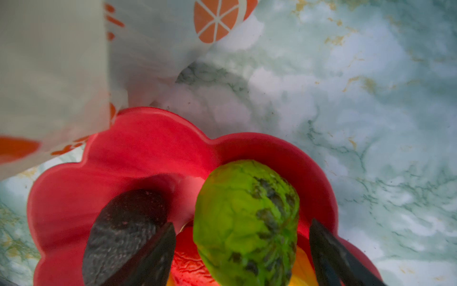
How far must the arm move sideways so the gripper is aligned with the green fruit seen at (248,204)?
0.4 centimeters to the right

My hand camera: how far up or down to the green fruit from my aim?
2.8 centimeters up

